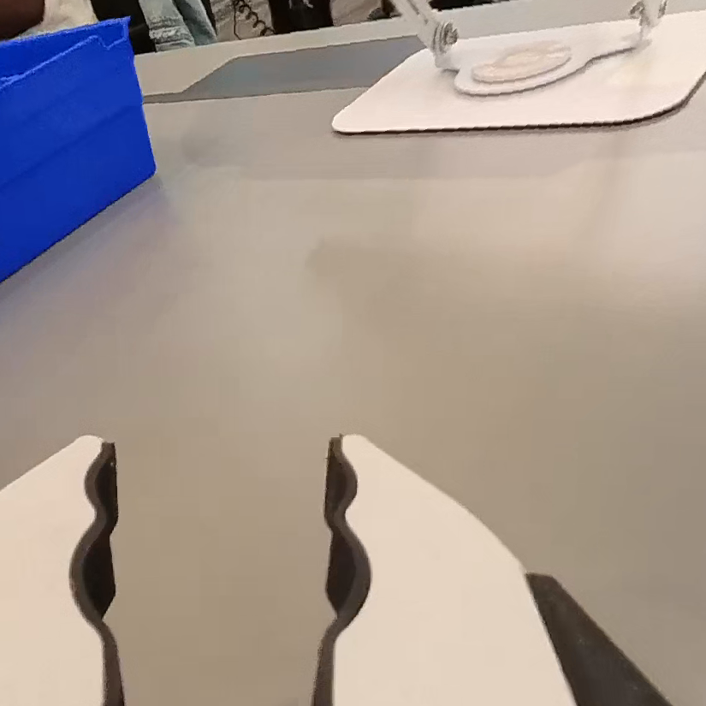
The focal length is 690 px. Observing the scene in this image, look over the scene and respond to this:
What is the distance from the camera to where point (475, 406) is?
0.271 metres

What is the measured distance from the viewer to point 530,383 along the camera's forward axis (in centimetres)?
27.7

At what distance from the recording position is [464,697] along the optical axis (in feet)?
0.237

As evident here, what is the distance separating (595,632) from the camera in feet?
0.280

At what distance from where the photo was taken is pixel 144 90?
809 mm

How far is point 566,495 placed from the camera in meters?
0.227

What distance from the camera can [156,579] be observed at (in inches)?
8.63
